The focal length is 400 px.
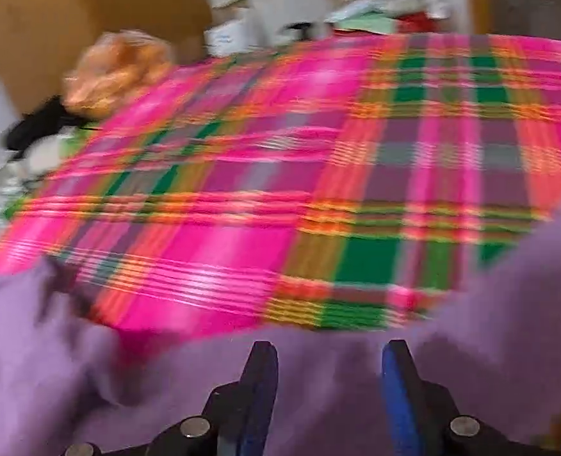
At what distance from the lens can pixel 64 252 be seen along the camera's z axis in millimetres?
324

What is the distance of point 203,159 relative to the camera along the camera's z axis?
13.59 inches

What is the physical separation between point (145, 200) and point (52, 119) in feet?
2.539

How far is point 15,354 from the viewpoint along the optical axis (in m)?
0.219

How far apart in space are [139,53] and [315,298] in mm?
854

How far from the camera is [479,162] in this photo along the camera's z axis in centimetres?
23.6

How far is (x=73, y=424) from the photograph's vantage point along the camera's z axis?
0.173 m

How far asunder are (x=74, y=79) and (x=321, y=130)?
2.638ft

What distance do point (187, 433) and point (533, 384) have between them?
124 millimetres

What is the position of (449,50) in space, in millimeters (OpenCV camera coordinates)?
(182, -202, 380)

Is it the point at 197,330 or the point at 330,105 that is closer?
the point at 197,330

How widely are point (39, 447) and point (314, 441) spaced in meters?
0.157

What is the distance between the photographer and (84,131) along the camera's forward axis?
2.641 feet

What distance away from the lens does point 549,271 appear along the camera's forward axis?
0.149 metres

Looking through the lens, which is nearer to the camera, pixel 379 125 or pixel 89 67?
pixel 379 125

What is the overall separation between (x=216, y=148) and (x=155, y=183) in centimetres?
6.4

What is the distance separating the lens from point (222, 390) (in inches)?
3.62

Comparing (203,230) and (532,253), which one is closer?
(532,253)

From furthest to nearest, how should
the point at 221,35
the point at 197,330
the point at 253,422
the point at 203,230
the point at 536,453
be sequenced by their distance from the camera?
1. the point at 221,35
2. the point at 203,230
3. the point at 197,330
4. the point at 253,422
5. the point at 536,453

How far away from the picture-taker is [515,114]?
264 mm

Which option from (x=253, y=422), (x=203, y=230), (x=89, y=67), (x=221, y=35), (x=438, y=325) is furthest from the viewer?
(x=221, y=35)

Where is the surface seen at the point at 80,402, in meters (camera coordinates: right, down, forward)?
(-0.109, 0.089, 0.174)

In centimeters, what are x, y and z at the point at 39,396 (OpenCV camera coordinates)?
(-13.6, 8.9, 17.2)
